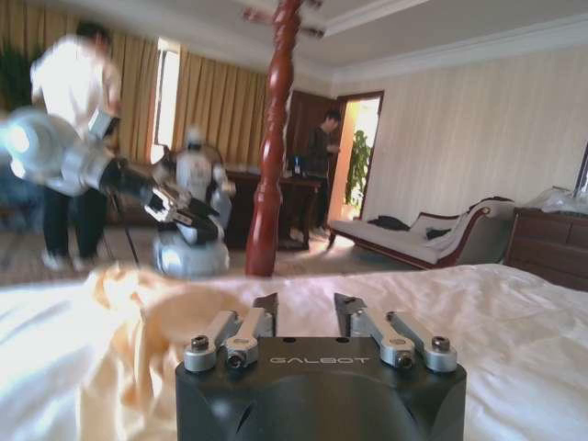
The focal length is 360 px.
How far is the spot at (409, 253) from where the picture was taken, in m? -> 3.39 meters
What's the depth of the spot at (270, 192) in this frame, in m? -> 1.11 meters
Which is at less depth: the spot at (491, 117) or the spot at (263, 37)? -> the spot at (491, 117)
Which has the lower depth value, the spot at (119, 369) or the spot at (294, 210)? -> the spot at (119, 369)
